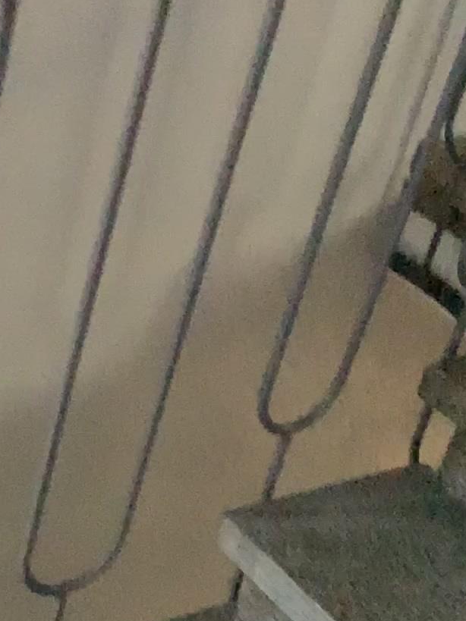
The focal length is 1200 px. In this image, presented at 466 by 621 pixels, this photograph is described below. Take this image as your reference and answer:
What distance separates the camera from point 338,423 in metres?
2.66

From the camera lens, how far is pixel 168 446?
2.23 metres

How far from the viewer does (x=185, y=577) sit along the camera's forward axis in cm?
234

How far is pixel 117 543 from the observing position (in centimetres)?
150

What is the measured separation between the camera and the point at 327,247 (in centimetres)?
222

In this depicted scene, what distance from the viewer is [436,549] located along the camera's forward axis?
1523mm

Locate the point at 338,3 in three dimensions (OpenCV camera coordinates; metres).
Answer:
(0.16, -0.47, 1.91)

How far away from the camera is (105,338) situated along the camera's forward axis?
6.37 feet

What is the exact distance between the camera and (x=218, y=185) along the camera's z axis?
159 centimetres

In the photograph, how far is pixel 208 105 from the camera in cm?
186
